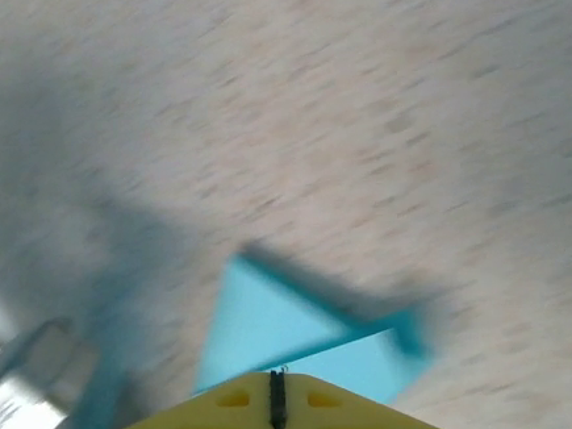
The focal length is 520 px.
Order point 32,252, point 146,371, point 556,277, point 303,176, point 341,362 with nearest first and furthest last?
point 556,277, point 341,362, point 303,176, point 146,371, point 32,252

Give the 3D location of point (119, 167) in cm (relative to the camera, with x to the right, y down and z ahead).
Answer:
(-8.0, -2.2, 24.3)

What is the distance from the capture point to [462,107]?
5.91 inches

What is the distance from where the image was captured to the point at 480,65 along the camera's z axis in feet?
0.484

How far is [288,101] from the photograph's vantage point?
0.611ft

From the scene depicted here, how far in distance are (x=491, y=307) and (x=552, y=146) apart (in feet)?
0.152

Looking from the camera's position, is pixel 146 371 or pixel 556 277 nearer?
pixel 556 277

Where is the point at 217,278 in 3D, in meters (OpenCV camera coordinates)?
(-0.027, 0.025, 0.205)

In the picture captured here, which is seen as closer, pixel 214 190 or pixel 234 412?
pixel 234 412

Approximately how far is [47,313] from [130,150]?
10.9 centimetres

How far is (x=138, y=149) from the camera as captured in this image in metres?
0.235

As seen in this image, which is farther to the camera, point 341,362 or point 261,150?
point 261,150

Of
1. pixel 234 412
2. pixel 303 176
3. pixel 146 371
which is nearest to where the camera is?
pixel 234 412

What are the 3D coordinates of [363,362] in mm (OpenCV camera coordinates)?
(23, 44, 154)

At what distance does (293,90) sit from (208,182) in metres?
0.052

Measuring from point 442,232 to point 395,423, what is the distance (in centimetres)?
9.0

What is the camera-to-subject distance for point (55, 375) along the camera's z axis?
0.559 ft

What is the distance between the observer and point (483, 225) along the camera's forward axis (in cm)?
14.6

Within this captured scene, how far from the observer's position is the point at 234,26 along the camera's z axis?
203 mm

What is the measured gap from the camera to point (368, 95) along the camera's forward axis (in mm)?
168

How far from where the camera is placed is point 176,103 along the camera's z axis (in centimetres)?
22.1

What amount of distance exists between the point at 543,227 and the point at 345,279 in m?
0.062

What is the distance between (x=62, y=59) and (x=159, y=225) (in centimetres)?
12.2
